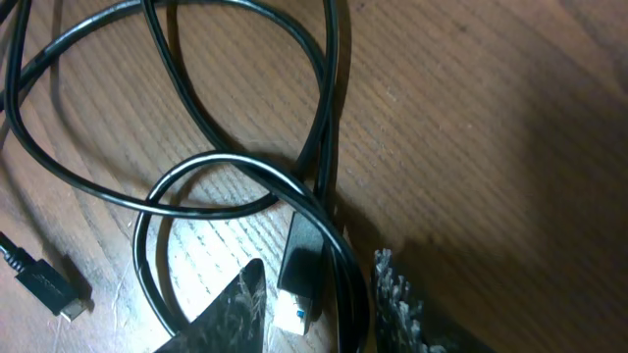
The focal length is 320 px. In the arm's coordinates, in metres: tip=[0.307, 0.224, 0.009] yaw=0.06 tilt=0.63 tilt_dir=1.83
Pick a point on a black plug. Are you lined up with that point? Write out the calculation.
Black plug: pixel (37, 276)
Where the gripper would land if lowered vertically: (315, 286)
Error right in the picture ≈ -0.106 m
Error up in the picture ≈ 0.000 m
Picture right, in the arm's axes = (cos(yaw), sin(yaw)) = (cos(0.06), sin(0.06)) = (0.998, 0.060)
Picture up, in the arm's axes = (-sin(yaw), cos(yaw)) = (-0.060, 0.998)
Move = error right · picture right + error up · picture up = -0.106 · (0.998, 0.060) + 0.000 · (-0.060, 0.998) = (-0.106, -0.006) m
New position = tip + move = (0.307, 0.224) + (-0.106, -0.006) = (0.201, 0.218) m
Distance to move = √((-0.106)² + (-0.006)²) = 0.106 m
Lined up (within 0.02 m)? 0.106 ≥ 0.02, so no
